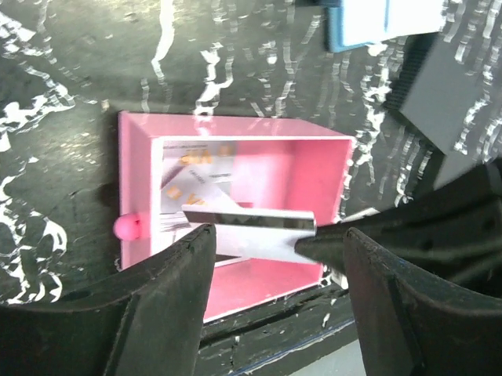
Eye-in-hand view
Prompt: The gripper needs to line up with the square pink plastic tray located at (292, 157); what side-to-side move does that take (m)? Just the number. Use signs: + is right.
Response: 0.012

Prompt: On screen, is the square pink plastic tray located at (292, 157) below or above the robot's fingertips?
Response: above

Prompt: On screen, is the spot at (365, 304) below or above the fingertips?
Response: below

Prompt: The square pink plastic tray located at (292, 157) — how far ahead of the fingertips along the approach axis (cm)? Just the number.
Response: 16.1

